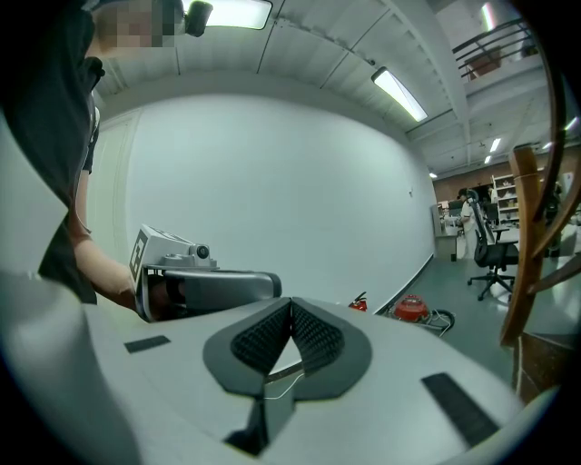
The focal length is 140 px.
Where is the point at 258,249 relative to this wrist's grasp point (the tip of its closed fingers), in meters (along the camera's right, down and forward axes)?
(-0.176, 0.055, 0.667)

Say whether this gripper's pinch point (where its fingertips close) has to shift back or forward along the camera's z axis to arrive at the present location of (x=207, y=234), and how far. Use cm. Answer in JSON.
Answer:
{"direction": "forward", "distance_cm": 57.0}

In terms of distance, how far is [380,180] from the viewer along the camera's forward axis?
1.288 metres

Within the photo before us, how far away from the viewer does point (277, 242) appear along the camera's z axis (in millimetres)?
819

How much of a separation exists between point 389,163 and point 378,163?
0.328 meters

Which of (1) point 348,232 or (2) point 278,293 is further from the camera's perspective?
(1) point 348,232

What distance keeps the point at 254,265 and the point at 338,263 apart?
60.7 centimetres

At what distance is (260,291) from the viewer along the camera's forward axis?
9.0cm

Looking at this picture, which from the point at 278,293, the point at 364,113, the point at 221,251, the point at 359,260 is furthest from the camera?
the point at 364,113

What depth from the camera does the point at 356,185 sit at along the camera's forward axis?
1.118m

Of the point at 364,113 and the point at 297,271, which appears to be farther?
the point at 364,113

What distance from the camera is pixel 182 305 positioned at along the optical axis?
8.7 centimetres

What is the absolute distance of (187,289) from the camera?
0.083m

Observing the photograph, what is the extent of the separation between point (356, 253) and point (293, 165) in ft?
2.767

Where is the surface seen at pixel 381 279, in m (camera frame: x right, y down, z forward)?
(0.917, 0.486, 1.173)

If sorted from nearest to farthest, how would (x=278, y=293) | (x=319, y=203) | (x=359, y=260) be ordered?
(x=278, y=293) < (x=319, y=203) < (x=359, y=260)

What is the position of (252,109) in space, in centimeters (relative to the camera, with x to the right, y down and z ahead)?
(-28.1, -92.2, 81.7)

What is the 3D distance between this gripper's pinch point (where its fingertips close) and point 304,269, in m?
0.796

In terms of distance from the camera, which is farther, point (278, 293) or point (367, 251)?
point (367, 251)

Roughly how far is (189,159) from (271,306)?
945 mm

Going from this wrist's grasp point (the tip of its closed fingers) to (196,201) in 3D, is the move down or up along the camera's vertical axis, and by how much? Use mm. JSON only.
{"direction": "up", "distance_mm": 217}

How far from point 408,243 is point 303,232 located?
5.073ft

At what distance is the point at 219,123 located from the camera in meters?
0.724

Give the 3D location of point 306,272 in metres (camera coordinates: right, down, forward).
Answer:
(0.109, 0.279, 0.875)

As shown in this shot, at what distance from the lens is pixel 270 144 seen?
33.44 inches

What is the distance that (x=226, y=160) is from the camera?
736 mm

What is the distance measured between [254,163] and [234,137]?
0.233 meters
